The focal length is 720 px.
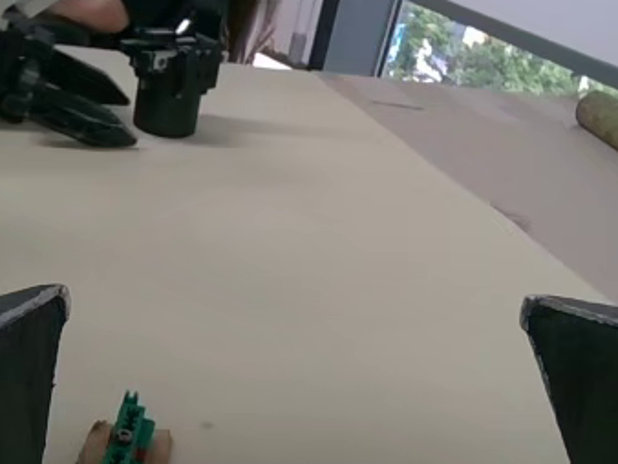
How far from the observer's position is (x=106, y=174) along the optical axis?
42.6 cm

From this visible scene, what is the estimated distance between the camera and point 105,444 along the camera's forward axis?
0.23m

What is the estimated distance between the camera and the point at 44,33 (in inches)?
17.86

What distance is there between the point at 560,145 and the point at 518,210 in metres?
0.24

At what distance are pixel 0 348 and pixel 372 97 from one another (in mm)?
696

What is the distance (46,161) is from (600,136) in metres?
0.55

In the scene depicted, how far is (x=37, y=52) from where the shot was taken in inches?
17.58

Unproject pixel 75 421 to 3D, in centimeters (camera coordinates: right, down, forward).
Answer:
(-8.0, 6.5, 23.9)

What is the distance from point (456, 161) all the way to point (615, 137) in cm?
19.3

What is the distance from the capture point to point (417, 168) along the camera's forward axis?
22.21 inches

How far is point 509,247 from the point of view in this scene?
0.46 metres

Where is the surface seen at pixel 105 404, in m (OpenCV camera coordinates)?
(-0.073, 0.062, 0.249)

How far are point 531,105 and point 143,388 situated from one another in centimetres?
72.7

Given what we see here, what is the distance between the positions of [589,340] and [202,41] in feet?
1.46

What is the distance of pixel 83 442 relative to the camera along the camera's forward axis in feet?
0.76

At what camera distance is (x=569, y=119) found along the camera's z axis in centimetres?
84.2

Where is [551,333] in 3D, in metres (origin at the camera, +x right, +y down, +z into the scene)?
(0.032, 0.013, 0.097)

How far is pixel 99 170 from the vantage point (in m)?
0.43
